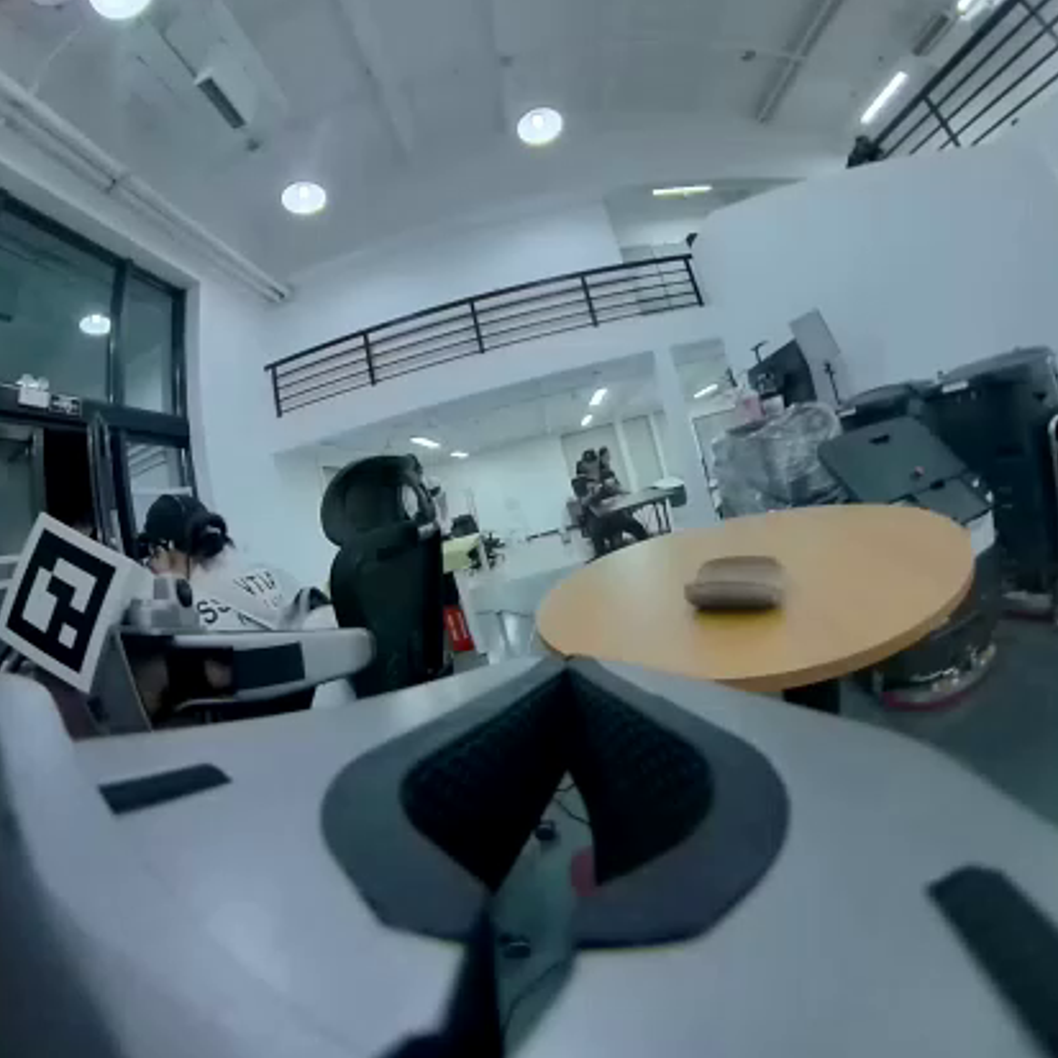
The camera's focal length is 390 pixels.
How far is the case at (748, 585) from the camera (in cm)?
64.9
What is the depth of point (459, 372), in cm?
473.8
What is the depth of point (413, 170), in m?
4.007
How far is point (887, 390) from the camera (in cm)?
176.7
